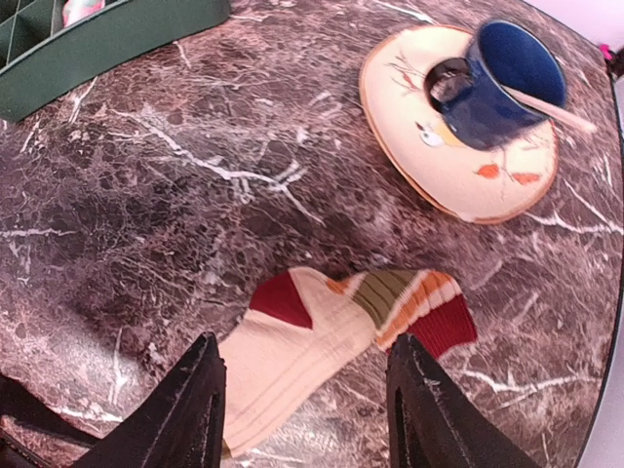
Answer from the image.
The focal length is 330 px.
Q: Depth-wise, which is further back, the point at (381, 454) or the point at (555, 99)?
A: the point at (381, 454)
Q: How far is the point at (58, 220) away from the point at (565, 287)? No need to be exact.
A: approximately 493 mm
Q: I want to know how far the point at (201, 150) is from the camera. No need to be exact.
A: approximately 267 mm
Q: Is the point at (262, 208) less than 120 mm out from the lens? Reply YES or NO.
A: NO
